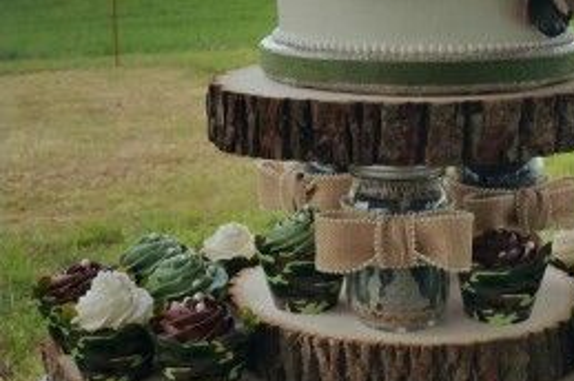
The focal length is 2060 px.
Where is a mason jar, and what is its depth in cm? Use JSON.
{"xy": [397, 282], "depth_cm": 154.0}
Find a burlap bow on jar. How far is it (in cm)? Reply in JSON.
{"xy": [391, 240], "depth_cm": 151.1}
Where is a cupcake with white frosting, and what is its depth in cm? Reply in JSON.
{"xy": [111, 331], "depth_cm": 154.9}
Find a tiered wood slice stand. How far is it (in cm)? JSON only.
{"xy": [411, 353], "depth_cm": 150.9}
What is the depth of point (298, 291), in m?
1.577
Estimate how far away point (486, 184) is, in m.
1.662
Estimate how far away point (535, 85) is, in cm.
155.4
